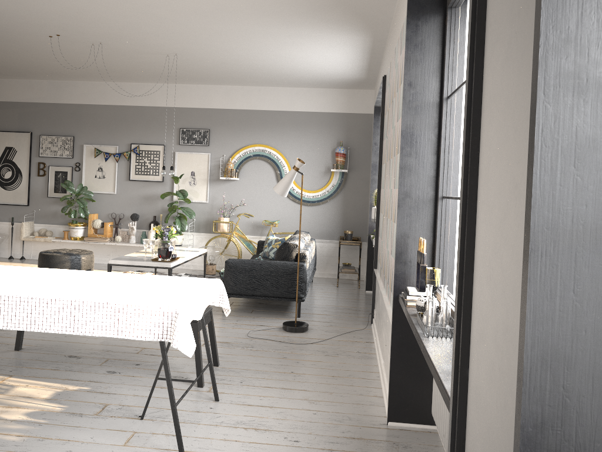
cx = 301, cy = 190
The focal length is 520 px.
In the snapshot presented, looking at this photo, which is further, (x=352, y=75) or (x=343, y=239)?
(x=343, y=239)

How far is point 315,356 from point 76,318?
2.25m

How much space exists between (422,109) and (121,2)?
3.05 m

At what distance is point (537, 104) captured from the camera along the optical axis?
2.81 feet

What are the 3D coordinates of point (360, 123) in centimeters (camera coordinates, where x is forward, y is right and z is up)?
(822, 93, 106)

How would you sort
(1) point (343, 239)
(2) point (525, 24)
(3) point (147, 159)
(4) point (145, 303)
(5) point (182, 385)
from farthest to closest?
(3) point (147, 159), (1) point (343, 239), (5) point (182, 385), (4) point (145, 303), (2) point (525, 24)

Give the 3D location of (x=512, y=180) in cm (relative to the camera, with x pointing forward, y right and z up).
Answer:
(108, 44, 2)

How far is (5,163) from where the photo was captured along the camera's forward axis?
873 centimetres

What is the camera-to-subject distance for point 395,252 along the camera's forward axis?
315 cm

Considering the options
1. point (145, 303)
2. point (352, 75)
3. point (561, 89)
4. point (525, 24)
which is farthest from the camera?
point (352, 75)

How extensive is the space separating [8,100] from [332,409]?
26.3 ft

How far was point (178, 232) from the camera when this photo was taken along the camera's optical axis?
8.18 meters

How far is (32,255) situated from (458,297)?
8.86 metres

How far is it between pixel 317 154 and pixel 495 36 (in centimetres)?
703

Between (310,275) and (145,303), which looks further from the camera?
(310,275)

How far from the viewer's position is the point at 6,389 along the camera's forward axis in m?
3.42

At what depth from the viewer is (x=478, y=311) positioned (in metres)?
1.29

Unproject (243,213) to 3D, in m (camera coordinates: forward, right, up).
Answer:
(8.34, -0.92, -0.37)

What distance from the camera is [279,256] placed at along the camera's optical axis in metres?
5.94

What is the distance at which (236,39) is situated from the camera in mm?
5715

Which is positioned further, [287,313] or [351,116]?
[351,116]

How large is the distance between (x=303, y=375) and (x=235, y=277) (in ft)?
6.20

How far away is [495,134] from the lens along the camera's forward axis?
1216 millimetres
